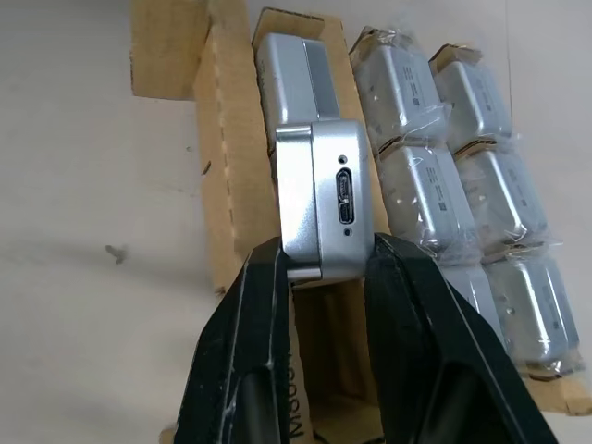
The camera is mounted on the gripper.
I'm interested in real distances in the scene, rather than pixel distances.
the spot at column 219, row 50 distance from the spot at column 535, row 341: 16 centimeters.
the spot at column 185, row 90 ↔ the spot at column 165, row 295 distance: 8 centimeters.
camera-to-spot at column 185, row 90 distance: 15 centimeters.
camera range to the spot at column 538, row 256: 14 centimeters.
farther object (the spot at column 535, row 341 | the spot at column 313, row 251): The spot at column 535, row 341.
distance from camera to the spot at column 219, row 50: 13 centimeters.
